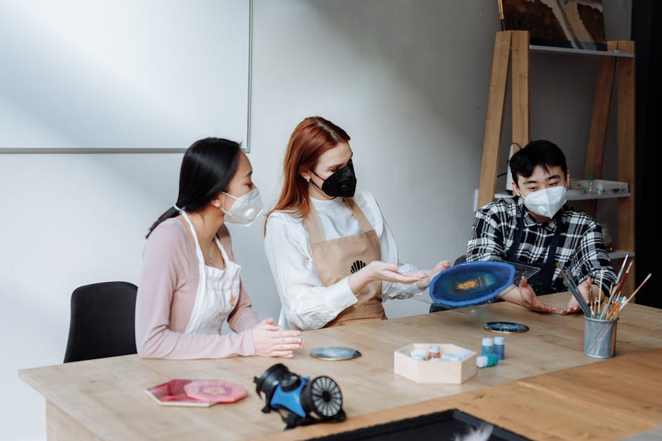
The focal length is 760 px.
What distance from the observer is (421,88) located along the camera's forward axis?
4005mm

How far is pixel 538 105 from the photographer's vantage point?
467 centimetres

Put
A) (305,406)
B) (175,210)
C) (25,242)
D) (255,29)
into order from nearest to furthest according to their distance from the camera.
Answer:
(305,406)
(175,210)
(25,242)
(255,29)

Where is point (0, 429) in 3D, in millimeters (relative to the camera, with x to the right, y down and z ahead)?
(-1229, 777, 2805)

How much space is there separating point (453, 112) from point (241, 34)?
4.67 feet

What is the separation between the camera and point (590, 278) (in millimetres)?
2571

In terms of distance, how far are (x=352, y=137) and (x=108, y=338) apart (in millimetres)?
1712

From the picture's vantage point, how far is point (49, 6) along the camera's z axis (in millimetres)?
2745

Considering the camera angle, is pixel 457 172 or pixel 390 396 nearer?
pixel 390 396

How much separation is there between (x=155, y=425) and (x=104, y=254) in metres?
1.66

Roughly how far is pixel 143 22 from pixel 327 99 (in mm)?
977

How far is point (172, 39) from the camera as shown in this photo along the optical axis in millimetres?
3058

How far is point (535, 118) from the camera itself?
15.3 feet

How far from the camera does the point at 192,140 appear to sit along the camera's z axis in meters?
3.15

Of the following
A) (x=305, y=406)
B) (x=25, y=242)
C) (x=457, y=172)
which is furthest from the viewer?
(x=457, y=172)

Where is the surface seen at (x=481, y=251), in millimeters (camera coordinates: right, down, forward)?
(574, 118, 2887)

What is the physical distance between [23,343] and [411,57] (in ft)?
7.63

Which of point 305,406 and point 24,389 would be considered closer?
point 305,406

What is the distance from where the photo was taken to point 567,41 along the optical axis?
424 cm

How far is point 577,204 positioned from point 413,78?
152cm

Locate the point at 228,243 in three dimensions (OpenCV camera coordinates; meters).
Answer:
(-0.32, 0.07, 2.35)

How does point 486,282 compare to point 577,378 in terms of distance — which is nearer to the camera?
point 577,378

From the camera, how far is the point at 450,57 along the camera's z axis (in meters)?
4.11
